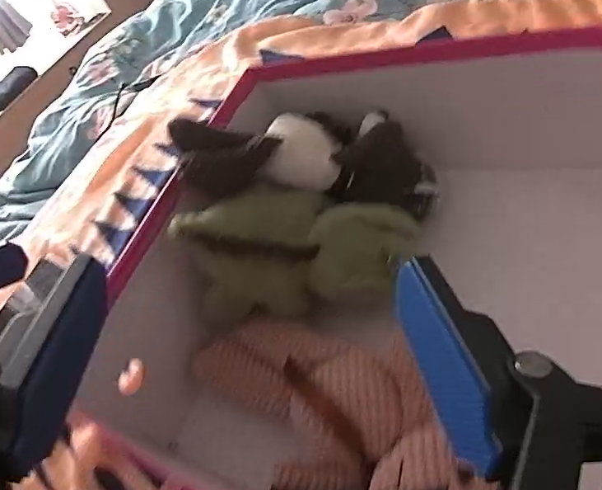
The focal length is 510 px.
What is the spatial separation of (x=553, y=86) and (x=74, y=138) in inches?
35.18

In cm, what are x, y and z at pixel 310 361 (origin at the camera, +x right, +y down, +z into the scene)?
(0.5, 5.8, 24.5)

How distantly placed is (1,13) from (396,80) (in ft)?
8.38

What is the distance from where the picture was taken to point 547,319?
0.819 ft

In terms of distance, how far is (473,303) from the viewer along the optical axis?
27.7cm

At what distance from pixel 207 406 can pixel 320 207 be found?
14.2 cm

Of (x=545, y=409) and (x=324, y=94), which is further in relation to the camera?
(x=324, y=94)

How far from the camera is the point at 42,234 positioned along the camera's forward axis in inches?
20.95

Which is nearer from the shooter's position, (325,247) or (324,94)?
(325,247)

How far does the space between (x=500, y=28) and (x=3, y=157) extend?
7.215ft

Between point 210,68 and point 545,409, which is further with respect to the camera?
point 210,68

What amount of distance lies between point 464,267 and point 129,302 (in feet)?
0.63

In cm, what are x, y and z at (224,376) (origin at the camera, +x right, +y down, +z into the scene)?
(-4.3, 7.9, 29.2)

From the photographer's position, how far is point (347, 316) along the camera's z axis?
0.981 feet

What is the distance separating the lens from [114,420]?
26.4cm

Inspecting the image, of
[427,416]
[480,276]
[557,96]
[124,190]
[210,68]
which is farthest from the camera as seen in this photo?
[210,68]

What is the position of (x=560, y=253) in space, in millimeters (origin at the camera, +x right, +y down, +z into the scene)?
(149, 12, 267)

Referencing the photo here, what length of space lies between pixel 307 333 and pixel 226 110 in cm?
15.2

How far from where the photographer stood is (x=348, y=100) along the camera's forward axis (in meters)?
0.31

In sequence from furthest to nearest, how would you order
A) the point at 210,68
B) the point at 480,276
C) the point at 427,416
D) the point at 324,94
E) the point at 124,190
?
the point at 210,68 → the point at 124,190 → the point at 324,94 → the point at 480,276 → the point at 427,416

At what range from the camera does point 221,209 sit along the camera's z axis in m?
0.27

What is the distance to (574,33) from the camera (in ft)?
0.70

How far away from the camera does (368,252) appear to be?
25.8 cm
